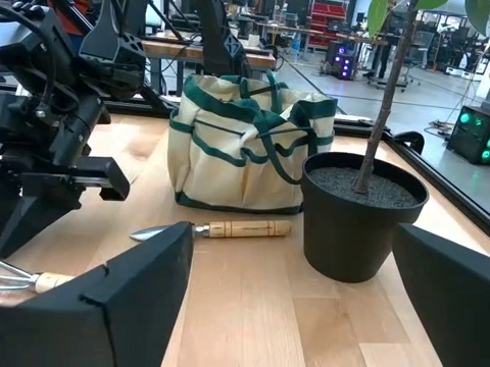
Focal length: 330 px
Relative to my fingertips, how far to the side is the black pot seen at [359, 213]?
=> right by 6.6 cm
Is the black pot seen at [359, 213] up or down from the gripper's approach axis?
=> down
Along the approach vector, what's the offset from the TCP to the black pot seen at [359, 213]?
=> around 15.1 cm
